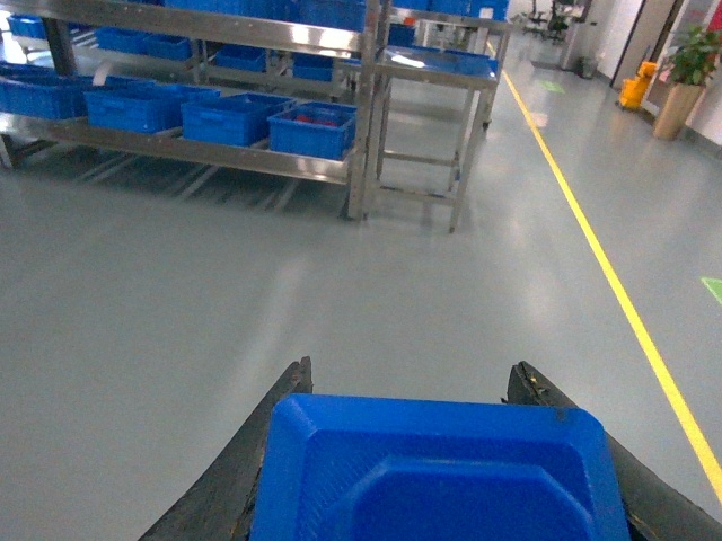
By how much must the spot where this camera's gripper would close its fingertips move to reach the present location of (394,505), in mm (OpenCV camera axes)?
(-6, 5, -44)

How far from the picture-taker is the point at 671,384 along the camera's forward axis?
1.637m

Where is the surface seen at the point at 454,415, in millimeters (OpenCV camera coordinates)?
(12, 19, 66)

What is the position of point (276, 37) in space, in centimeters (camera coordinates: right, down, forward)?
(-38.2, -99.1, 183.6)

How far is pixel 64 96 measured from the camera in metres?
2.157

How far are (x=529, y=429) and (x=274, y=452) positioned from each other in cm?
4.1

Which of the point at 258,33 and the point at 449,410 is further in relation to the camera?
the point at 258,33

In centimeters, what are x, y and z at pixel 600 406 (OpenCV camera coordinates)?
(76.1, 41.5, 151.2)

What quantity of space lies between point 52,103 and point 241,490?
8.801 feet

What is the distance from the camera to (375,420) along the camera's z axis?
6.3 centimetres

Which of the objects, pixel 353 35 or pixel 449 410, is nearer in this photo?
pixel 449 410

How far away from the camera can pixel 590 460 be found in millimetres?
64

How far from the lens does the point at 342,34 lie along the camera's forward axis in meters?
1.800

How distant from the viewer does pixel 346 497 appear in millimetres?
59

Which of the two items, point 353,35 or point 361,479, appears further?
point 353,35

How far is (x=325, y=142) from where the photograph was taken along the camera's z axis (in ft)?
6.904

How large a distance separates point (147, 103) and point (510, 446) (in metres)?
2.425

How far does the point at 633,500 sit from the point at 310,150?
2.190m

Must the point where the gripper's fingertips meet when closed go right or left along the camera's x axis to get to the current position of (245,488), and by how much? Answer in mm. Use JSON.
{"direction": "left", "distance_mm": 26}

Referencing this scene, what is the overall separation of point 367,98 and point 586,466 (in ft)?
7.076

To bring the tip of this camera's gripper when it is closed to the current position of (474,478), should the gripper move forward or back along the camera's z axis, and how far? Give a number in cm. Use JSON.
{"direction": "back", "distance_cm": 4.1}

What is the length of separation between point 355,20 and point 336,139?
62.6cm

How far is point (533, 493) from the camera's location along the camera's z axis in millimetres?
64

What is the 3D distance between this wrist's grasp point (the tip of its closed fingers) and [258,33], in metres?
2.069

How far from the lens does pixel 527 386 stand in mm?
80
